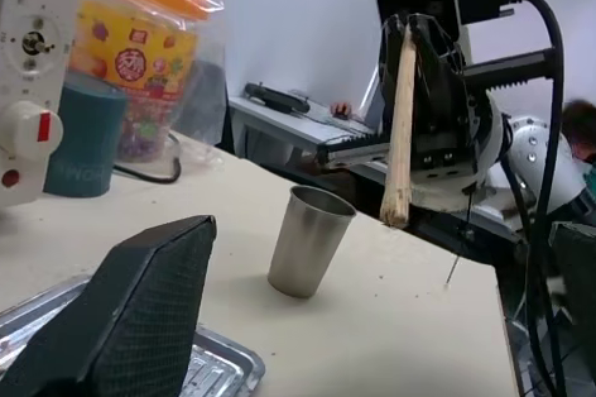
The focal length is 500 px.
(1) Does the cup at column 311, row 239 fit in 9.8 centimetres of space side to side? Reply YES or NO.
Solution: YES
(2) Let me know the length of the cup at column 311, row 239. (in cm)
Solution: My estimate is 10.3 centimetres.
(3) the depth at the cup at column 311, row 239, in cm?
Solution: Somewhere near 42.5 centimetres.
